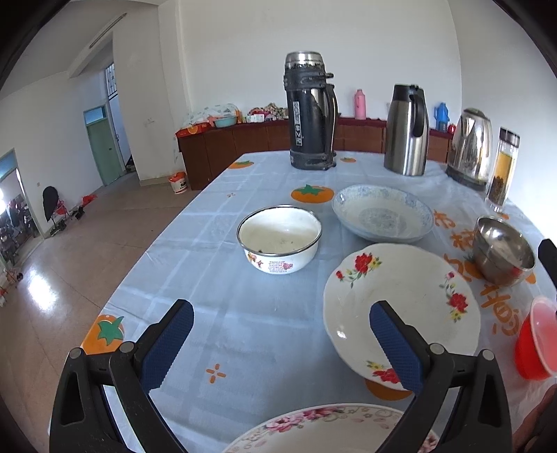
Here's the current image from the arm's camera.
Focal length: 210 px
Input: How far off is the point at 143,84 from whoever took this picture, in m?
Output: roughly 2.133 metres
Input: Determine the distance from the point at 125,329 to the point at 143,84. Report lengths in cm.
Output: roughly 372.7 centimetres
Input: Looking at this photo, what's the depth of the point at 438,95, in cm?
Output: roughly 155.9 centimetres
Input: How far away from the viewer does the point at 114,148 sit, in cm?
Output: roughly 403.1 centimetres
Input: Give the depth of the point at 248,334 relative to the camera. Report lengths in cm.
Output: roughly 19.9 centimetres
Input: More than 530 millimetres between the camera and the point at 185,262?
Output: no
